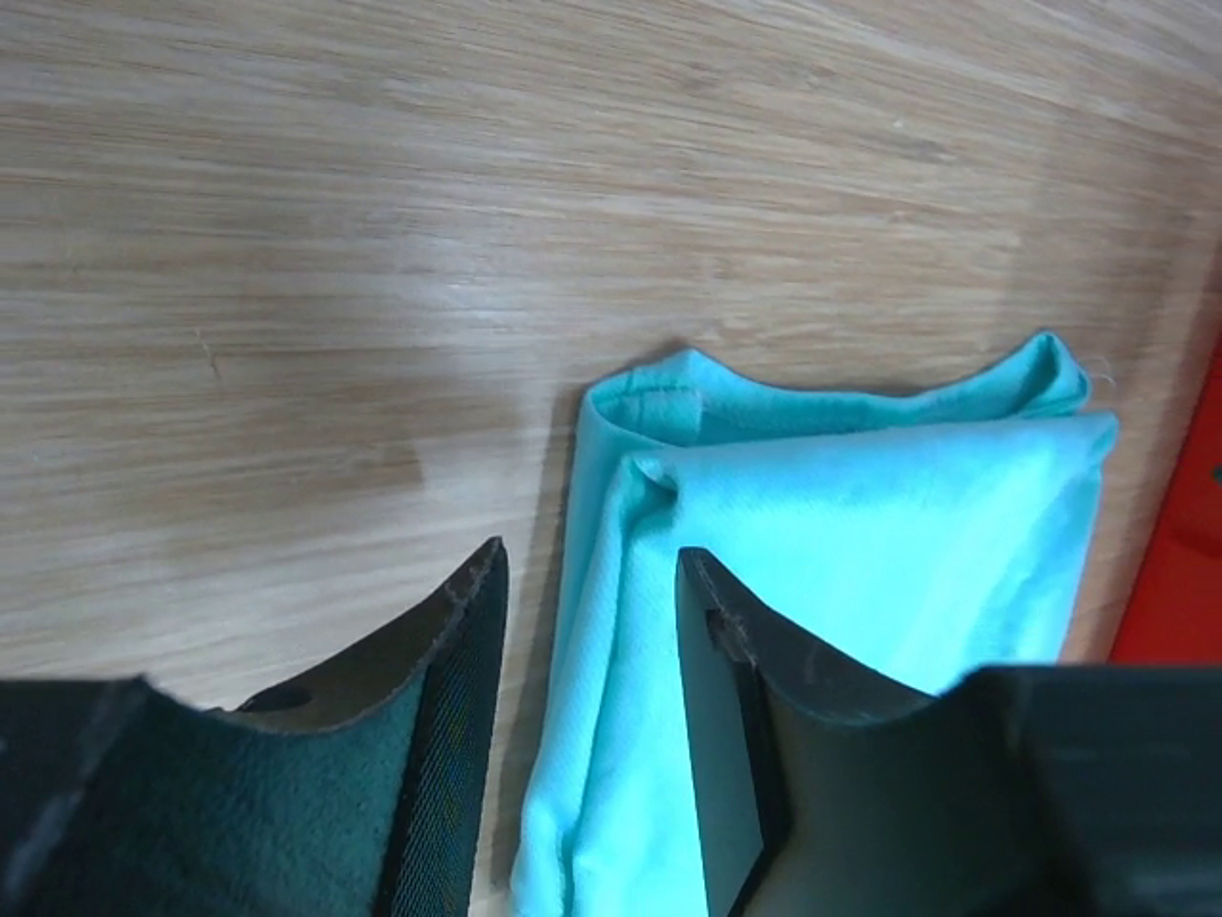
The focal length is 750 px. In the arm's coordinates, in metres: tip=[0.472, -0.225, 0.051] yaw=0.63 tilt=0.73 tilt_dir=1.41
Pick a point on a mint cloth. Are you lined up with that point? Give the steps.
Mint cloth: pixel (913, 526)
Spot straight below the gripper: (519, 494)
Gap right in the image ≈ 0.115 m
Gap up in the image ≈ -0.028 m
Image right, in the arm's axes = (cos(yaw), sin(yaw)) = (cos(0.63), sin(0.63)) = (0.808, 0.589)
Image up, in the arm's axes = (-sin(yaw), cos(yaw)) = (-0.589, 0.808)
Move = gap right × image right + gap up × image up = 0.115 × (0.808, 0.589) + (-0.028) × (-0.589, 0.808) = (0.109, 0.045) m
New position = tip + move = (0.472, -0.225) + (0.109, 0.045) = (0.581, -0.180) m
Distance to move = √(0.109² + 0.045²) = 0.118 m
Lined up (within 0.02 m)? 0.118 ≥ 0.02, so no
